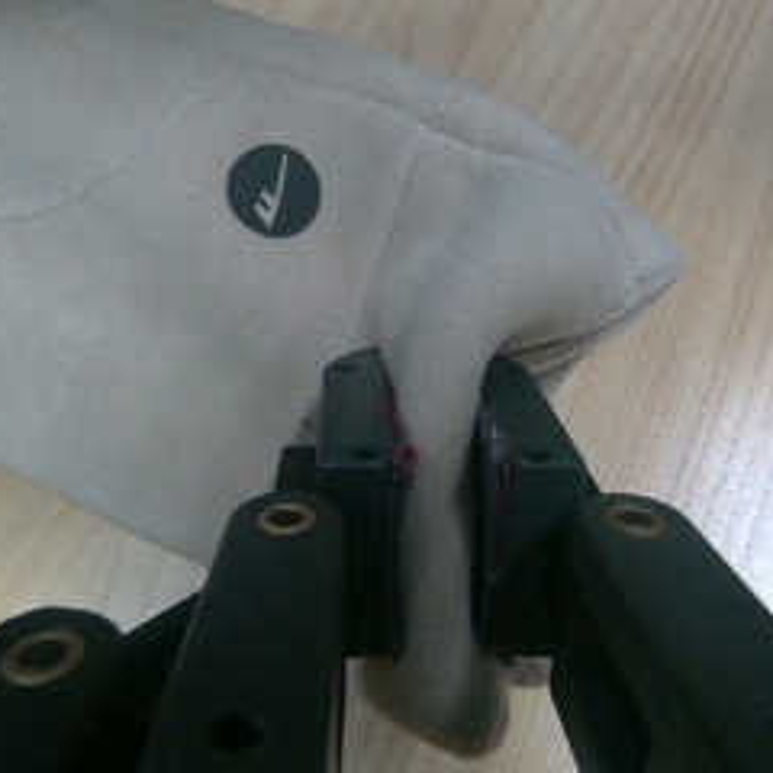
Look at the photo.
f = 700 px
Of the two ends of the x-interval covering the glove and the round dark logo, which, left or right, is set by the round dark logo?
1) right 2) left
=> 1
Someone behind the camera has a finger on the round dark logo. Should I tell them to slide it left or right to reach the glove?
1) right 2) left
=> 2
